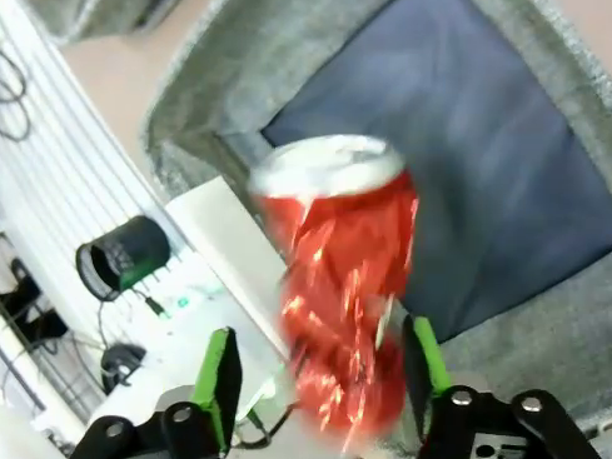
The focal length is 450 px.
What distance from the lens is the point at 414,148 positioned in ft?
0.923

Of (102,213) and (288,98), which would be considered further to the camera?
(102,213)

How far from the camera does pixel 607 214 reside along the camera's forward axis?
24.3 cm

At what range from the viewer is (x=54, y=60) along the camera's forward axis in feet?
1.795

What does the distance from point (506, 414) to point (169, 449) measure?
0.077 meters

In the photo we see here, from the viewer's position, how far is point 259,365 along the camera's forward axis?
1.785 feet

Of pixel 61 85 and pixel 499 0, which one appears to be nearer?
pixel 499 0

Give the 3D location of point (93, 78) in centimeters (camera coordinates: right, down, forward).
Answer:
(-18.9, -13.6, 36.2)

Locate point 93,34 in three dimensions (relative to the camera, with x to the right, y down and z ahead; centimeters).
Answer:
(-14.1, -13.1, 26.2)

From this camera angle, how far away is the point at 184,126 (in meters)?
0.286

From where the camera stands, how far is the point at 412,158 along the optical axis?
11.20 inches

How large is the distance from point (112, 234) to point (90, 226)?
130mm

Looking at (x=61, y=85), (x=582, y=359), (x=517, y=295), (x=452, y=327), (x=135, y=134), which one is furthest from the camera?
(x=61, y=85)

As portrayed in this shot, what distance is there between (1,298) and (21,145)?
0.952 ft

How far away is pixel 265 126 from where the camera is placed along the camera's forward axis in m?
0.310

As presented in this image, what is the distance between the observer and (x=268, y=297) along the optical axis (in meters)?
0.280

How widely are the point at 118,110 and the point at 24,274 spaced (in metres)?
0.569
